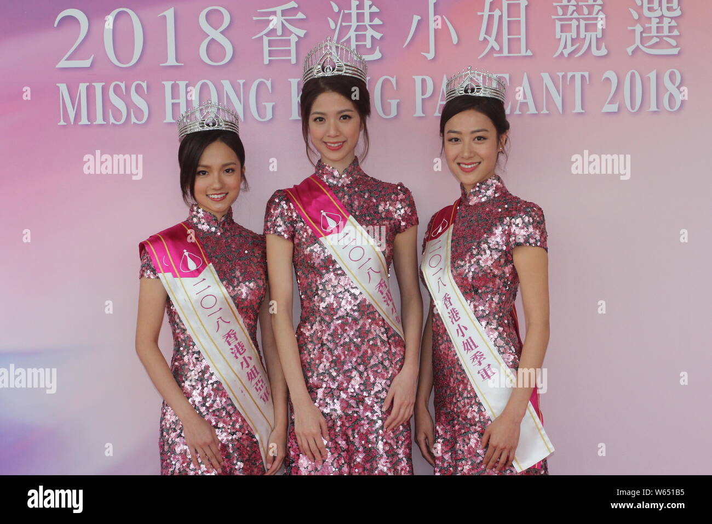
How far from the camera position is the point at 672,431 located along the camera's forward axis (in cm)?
237

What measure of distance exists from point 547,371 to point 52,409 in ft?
5.55

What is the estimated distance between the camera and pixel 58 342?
237 cm

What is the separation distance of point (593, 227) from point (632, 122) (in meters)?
0.38

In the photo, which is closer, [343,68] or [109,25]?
[343,68]

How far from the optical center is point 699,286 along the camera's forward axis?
236cm

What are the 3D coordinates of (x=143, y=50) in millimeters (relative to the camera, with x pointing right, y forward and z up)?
(-725, 2377, 721)

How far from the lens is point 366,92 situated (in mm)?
1949

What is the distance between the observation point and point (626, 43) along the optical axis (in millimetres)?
2369

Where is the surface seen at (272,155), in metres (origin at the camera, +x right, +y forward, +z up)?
(-0.29, 2.38, 0.36)

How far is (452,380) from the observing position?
6.06ft

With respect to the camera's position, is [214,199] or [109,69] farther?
[109,69]

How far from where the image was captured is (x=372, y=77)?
2361 millimetres

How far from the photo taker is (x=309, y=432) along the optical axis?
176cm

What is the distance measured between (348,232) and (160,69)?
3.33ft

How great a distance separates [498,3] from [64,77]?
1.51 m

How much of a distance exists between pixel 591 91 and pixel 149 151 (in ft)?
4.99

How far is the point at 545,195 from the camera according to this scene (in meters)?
2.37

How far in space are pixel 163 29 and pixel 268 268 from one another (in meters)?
1.03

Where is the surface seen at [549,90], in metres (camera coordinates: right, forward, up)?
(0.66, 2.36, 0.58)

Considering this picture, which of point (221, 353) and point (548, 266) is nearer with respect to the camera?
point (221, 353)
